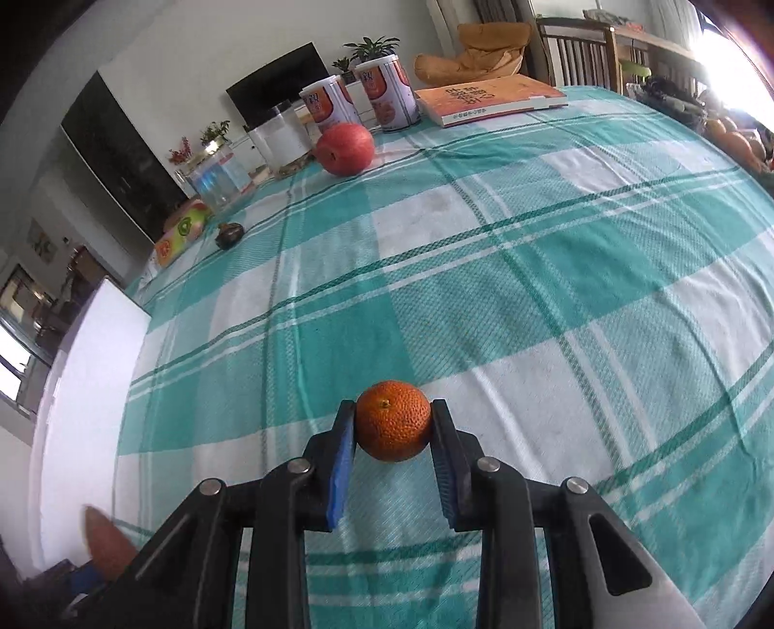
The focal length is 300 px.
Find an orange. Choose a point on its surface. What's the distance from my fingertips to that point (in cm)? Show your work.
Where the fingertips would meet: at (394, 414), depth ≈ 12.9 cm
Orange: at (393, 426), depth ≈ 10.2 cm
Ahead = object depth - fingertip depth = 10.2 - 12.9 = -2.7 cm
Right of the fingertips ≈ -0.1 cm
Down from the fingertips ≈ -0.3 cm
Distance = sqrt(ahead^2 + right^2 + down^2) = sqrt((-2.7)^2 + (-0.1)^2 + (-0.3)^2) = 2.7 cm
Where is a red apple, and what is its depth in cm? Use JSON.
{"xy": [345, 149], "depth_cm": 27.7}
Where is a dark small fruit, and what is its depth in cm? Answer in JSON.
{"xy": [232, 232], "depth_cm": 31.5}
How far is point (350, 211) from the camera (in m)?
0.263
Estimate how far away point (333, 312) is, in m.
0.195
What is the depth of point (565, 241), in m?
0.163
